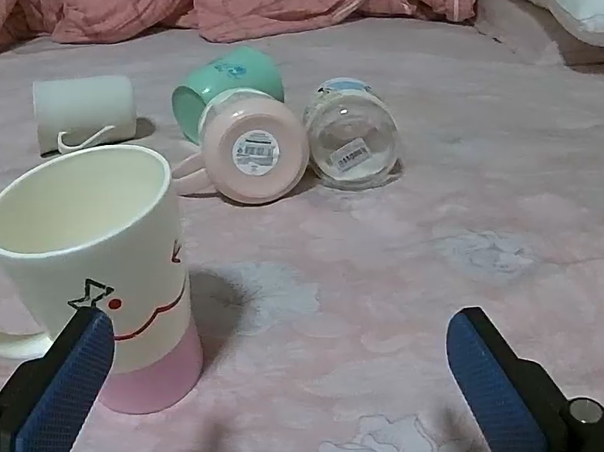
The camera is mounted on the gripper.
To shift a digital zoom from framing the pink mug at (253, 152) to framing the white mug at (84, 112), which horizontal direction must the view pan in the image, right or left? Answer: Left.
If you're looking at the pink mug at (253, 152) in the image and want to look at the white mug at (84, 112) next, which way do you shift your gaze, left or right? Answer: Left.
